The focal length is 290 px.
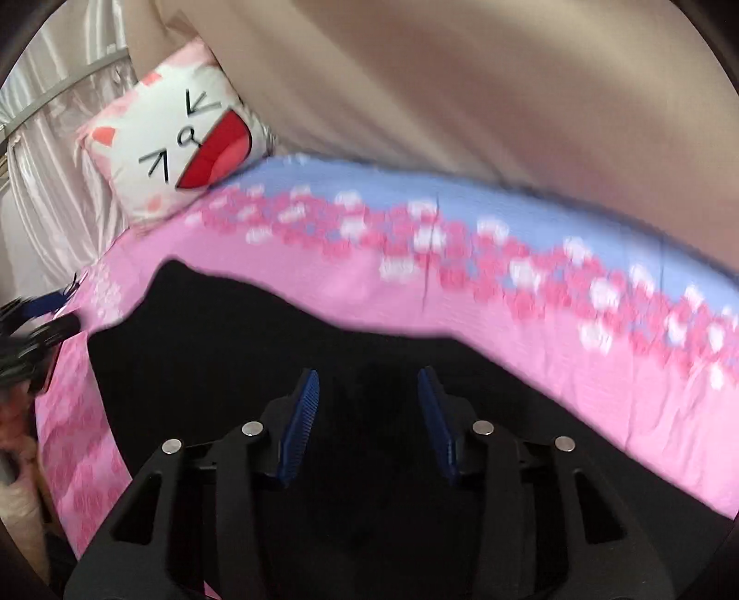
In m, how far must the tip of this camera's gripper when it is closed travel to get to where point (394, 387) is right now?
0.032

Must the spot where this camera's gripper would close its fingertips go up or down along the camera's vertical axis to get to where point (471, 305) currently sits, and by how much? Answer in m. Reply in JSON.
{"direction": "up", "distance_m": 0.033}

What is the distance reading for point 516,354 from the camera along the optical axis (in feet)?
0.616

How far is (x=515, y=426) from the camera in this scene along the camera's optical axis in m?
0.132

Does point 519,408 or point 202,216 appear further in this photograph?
point 202,216

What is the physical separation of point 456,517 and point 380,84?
0.403 meters

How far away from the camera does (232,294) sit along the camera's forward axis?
248 mm

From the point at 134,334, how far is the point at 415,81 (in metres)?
0.414

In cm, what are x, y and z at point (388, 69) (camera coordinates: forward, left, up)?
(24.0, -2.3, 25.8)

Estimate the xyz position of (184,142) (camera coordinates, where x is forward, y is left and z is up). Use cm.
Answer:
(38.5, 33.8, 29.3)

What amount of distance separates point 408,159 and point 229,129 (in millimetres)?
351

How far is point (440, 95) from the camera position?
9.35 inches

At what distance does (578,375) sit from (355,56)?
0.393m

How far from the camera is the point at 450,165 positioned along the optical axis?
1.099 ft

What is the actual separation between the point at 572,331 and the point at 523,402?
0.330 ft

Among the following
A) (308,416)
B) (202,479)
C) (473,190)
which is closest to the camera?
(202,479)

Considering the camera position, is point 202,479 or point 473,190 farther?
point 473,190

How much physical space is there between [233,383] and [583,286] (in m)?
0.314

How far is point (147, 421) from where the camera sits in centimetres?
17.0

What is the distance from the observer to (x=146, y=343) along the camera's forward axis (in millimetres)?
226

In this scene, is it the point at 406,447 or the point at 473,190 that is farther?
the point at 473,190

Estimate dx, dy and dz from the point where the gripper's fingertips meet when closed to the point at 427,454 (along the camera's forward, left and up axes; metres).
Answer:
(0.005, -0.030, -0.045)

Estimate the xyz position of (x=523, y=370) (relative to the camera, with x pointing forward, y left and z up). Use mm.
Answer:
(179, -111, -49)

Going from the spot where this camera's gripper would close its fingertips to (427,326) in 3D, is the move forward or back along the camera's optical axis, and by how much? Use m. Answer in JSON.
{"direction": "forward", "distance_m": 0.086}

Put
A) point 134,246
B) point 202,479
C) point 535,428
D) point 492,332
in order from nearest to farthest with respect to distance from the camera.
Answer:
point 202,479, point 535,428, point 492,332, point 134,246

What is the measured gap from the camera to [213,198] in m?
0.469

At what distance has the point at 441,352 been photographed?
0.165m
